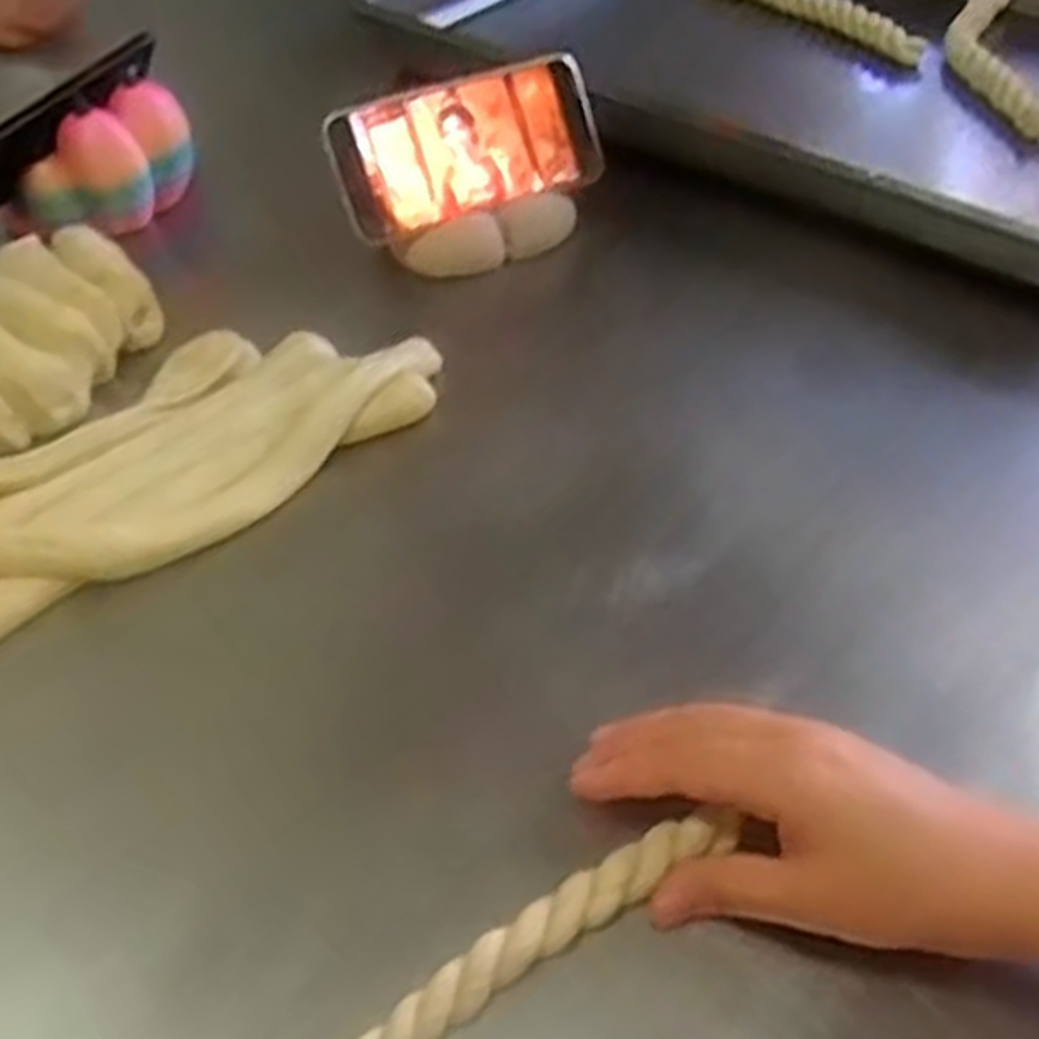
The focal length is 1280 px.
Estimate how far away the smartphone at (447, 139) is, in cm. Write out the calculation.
Edge pixels: (337, 183), (591, 106)
Real size across the line of sight ~ 14.9 cm
Size in the image = sqrt((591 - 337)**2 + (183 - 106)**2) = 265 px
Distance from the camera = focal length * real size / size in the image = 1280 * 14.9 / 265 = 72.0 cm
